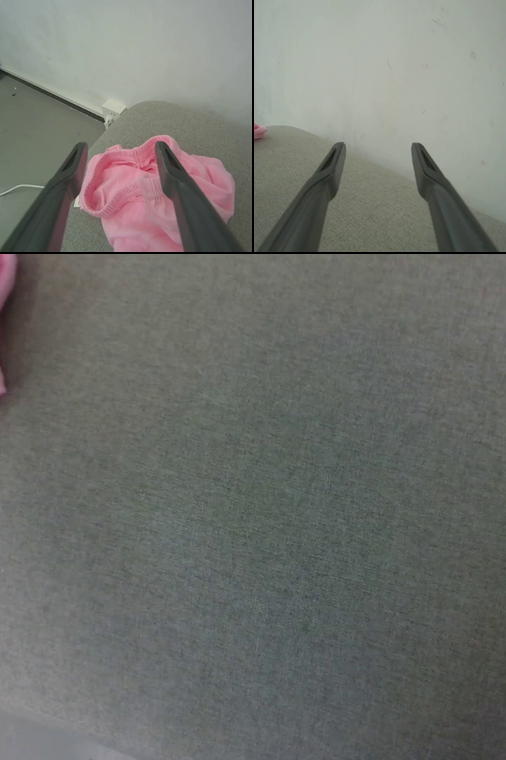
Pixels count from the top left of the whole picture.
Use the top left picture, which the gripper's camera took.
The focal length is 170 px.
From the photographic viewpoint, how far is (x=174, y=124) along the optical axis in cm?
31.5

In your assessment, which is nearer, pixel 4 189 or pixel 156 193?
pixel 156 193

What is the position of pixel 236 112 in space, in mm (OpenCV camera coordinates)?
(274, -34, 419)

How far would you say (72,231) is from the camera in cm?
22.3

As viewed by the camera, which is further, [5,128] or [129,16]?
[5,128]

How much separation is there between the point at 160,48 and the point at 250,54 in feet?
0.620

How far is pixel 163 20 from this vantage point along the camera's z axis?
0.359 meters

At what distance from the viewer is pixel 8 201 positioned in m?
0.701

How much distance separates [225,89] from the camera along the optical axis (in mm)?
395

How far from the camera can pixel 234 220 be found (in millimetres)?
208

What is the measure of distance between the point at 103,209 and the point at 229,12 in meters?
0.366

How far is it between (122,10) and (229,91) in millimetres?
314

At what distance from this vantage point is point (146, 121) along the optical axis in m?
0.325

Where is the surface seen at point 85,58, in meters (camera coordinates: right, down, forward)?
(-0.143, -0.238, 0.602)

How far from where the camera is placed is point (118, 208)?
182 mm

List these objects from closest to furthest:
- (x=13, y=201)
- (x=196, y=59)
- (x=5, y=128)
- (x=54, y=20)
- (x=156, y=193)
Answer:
1. (x=156, y=193)
2. (x=196, y=59)
3. (x=54, y=20)
4. (x=13, y=201)
5. (x=5, y=128)

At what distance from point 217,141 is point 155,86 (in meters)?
0.276
